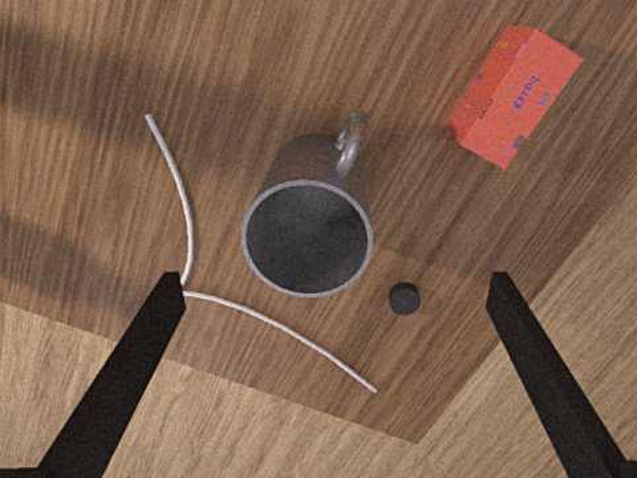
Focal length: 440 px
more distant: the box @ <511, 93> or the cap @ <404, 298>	The cap
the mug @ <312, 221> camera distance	0.386 m
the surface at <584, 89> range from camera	0.324 m
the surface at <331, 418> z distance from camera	1.789 m
